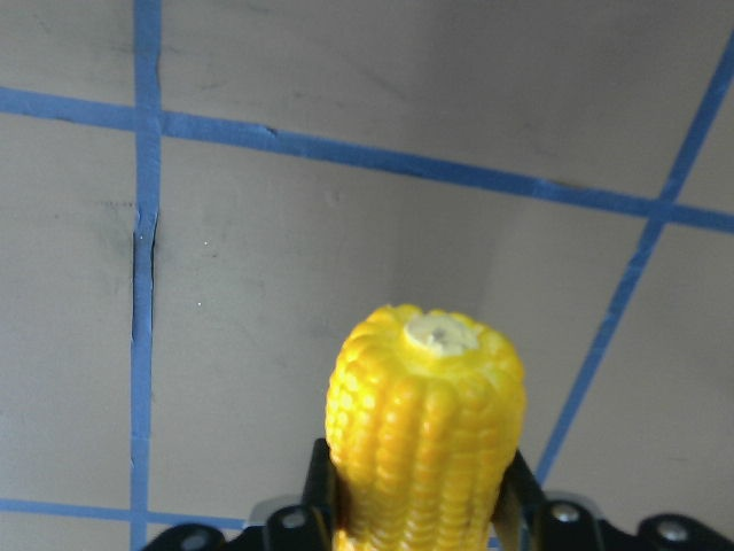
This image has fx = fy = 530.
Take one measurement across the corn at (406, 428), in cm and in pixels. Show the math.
True size: about 4.8 cm
Edge pixels: (326, 428), (521, 428)
Apparent size = 521 - 326 = 195 px
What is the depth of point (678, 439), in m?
0.32
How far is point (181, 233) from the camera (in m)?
0.24
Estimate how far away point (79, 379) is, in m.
0.27
